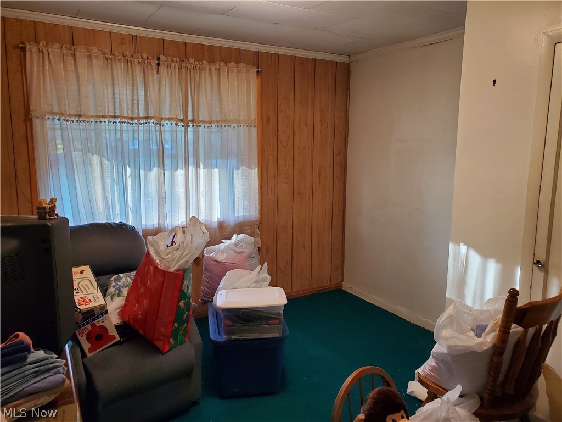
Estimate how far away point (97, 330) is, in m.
2.29
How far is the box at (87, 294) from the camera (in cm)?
258.4
